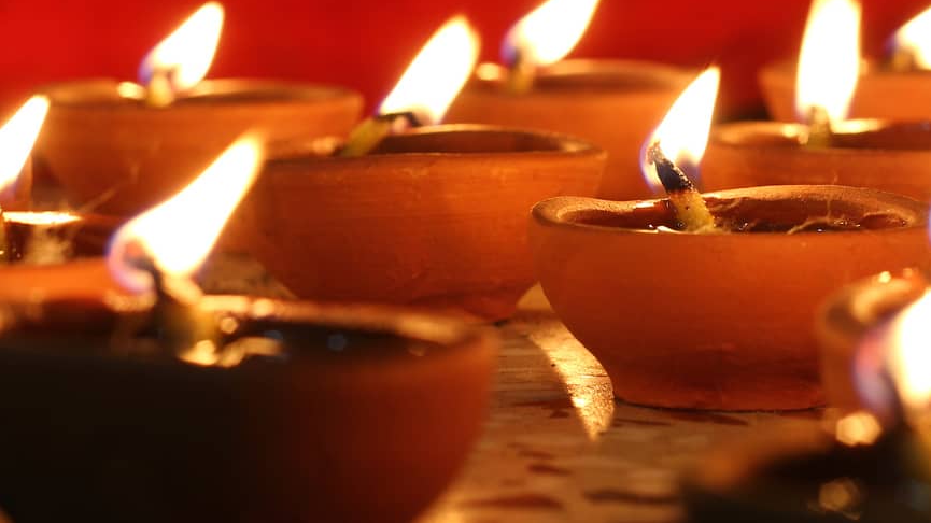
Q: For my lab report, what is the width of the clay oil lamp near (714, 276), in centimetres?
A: 5.7 centimeters, roughly.
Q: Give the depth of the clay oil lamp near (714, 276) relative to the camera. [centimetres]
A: Maybe 49.1 centimeters.
